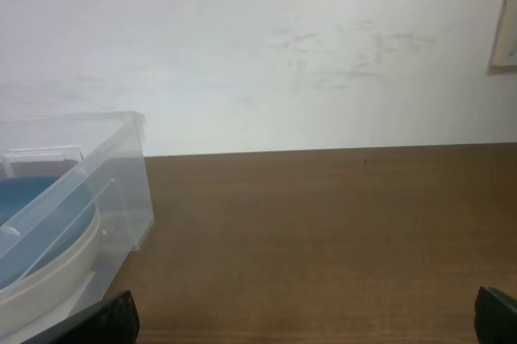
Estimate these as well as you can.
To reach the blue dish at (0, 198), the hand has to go left.
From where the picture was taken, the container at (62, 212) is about 249 mm away.
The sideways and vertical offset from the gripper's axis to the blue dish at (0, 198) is 339 mm to the left and 99 mm down.
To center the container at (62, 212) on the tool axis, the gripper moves 176 mm to the left and 51 mm down.
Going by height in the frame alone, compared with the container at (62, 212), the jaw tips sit lower.
